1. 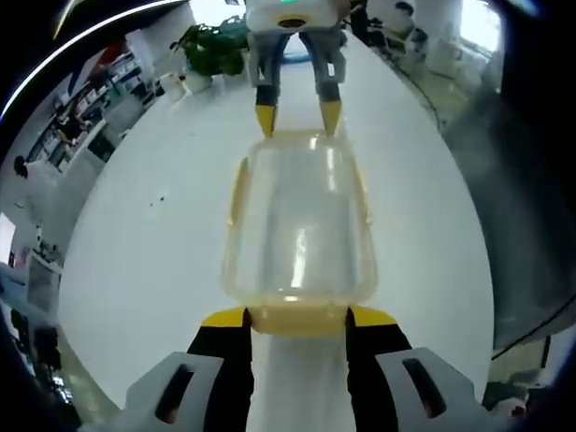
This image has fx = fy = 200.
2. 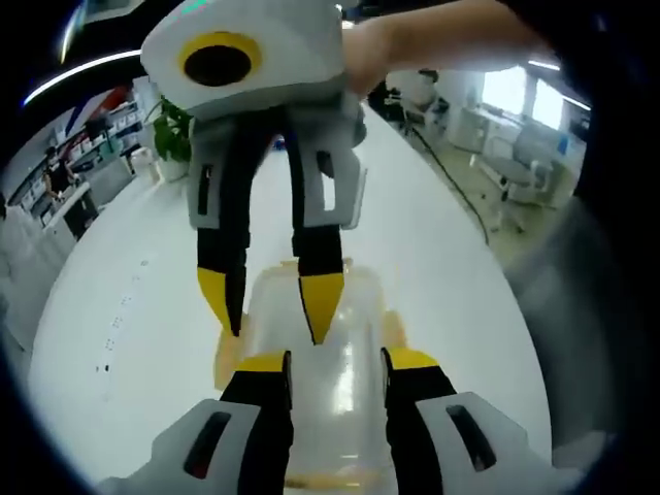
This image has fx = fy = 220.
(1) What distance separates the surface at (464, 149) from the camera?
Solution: 2.716 m
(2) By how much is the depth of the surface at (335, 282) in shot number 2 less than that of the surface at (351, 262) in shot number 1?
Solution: 0.093 m
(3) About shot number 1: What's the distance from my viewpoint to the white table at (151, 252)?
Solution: 0.298 m
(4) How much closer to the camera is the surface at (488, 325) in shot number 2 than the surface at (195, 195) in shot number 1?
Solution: 0.132 m
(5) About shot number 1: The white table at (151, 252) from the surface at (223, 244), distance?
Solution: 0.162 m
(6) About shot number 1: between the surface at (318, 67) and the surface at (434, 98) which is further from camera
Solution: the surface at (434, 98)
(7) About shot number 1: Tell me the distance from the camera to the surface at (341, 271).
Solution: 0.191 m
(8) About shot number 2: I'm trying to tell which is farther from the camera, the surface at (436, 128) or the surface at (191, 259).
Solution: the surface at (436, 128)
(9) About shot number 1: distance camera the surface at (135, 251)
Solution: 0.309 m
